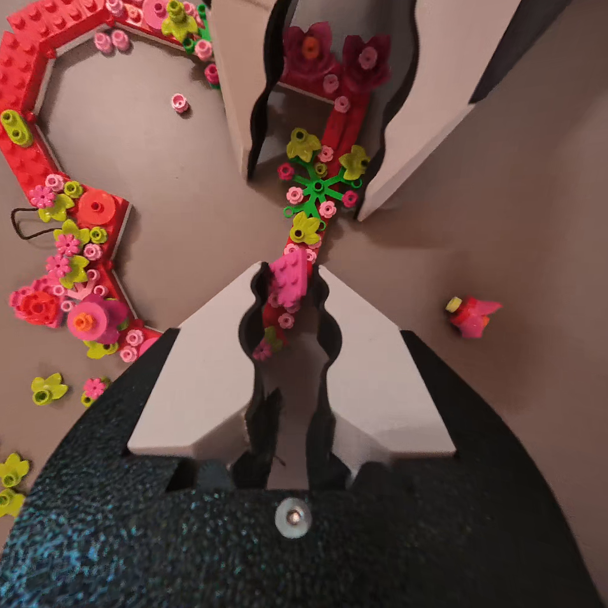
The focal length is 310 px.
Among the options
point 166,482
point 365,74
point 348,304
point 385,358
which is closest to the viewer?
point 166,482

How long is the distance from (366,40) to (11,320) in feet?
0.732

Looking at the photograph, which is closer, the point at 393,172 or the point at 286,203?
the point at 393,172

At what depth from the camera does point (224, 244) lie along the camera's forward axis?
15.4 centimetres

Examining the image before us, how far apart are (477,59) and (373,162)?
48 millimetres

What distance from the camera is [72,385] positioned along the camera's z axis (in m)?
0.151

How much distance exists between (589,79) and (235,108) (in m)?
0.182

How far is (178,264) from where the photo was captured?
153 mm

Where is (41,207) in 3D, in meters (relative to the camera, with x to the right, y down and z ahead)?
(-0.119, -0.044, 0.136)

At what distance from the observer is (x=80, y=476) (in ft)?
0.187

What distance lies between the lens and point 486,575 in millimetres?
46

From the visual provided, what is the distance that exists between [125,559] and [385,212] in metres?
0.157

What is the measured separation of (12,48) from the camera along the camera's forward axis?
134 mm

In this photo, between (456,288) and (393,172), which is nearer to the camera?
(393,172)

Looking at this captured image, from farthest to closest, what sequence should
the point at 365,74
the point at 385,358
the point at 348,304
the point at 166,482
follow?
the point at 365,74, the point at 348,304, the point at 385,358, the point at 166,482

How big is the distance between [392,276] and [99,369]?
0.506ft

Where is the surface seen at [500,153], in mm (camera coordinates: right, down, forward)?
(99, -77, 162)

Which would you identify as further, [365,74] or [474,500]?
[365,74]

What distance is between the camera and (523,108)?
162 mm

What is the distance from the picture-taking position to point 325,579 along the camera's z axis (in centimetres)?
4.4

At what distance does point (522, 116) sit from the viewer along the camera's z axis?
16.2 centimetres

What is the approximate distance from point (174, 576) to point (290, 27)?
0.587ft

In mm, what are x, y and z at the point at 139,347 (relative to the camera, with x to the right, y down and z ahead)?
(-77, 20, 142)
